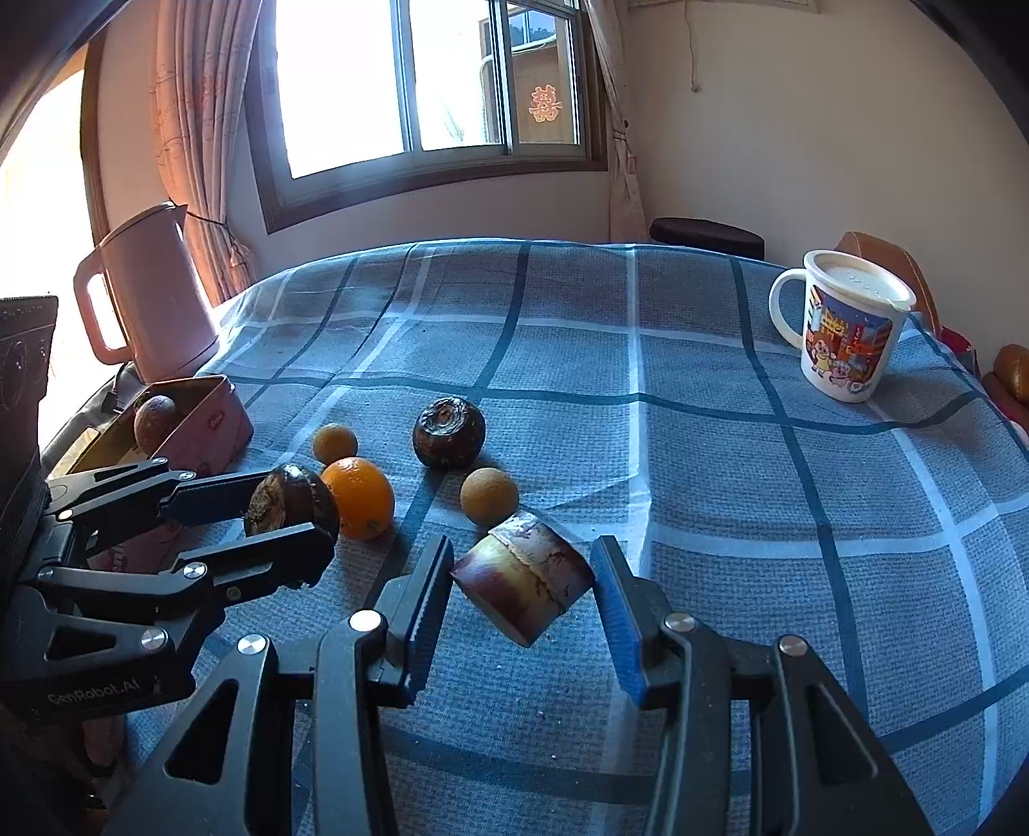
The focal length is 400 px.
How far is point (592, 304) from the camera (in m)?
0.332
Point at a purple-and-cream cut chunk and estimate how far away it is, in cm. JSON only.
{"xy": [523, 588], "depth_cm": 9.9}
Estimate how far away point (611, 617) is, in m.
0.092
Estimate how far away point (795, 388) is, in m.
0.247
